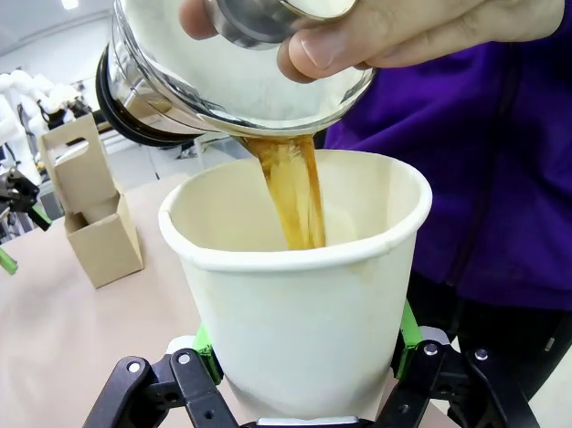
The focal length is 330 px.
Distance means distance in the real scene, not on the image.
What's the distance between point (35, 280) and point (49, 370)? Answer: Roughly 9.7 in.
How far back from the lens is point (151, 351)? Answer: Roughly 12.0 in.
Looking at this photo, what's the depth of point (51, 108)? Answer: Roughly 63.3 in.
